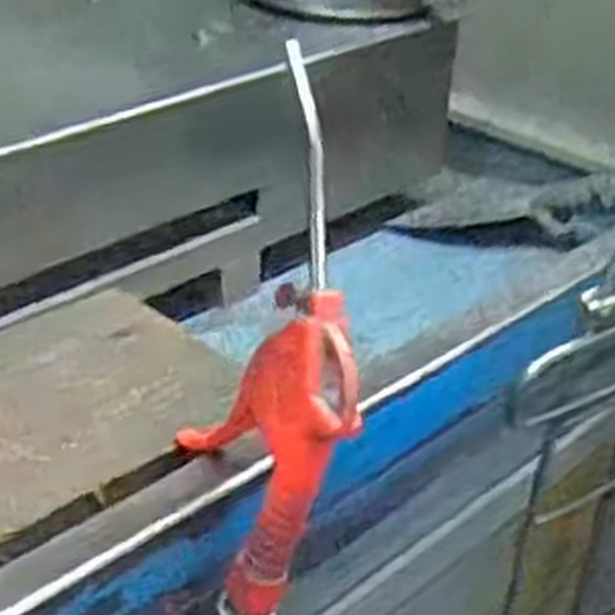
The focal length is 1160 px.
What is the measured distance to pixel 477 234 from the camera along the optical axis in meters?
0.780

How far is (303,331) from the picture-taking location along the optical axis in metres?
0.409

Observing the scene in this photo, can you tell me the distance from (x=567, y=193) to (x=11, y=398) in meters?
0.396

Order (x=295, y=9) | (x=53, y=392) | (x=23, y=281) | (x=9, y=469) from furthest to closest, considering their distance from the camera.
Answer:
1. (x=295, y=9)
2. (x=23, y=281)
3. (x=53, y=392)
4. (x=9, y=469)

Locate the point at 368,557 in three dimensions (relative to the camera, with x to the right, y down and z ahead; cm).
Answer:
(3.0, 12.3, 56.4)

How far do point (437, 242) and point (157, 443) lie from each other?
326 millimetres

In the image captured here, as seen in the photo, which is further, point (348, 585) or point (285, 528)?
point (348, 585)

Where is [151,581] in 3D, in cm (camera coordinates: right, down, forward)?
(-6.0, 10.6, 44.3)

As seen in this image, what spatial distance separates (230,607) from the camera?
45.4 cm

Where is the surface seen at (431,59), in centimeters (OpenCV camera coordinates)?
(7.8, -15.7, 74.9)

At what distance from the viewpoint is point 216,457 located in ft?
1.576

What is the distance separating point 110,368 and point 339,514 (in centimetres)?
12.8

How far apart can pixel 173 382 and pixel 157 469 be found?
6.4cm

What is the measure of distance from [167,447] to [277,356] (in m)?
0.101

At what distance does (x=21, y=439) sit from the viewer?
49.0 cm

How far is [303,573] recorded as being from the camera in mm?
539

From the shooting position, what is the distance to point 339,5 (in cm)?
71.3

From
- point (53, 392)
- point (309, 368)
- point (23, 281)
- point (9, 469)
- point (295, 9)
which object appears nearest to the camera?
point (309, 368)

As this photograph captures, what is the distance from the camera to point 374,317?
665 mm

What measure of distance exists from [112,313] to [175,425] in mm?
97

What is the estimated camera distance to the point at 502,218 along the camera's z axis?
0.768 m

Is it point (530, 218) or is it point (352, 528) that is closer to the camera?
point (352, 528)

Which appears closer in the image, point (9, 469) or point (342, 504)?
point (9, 469)
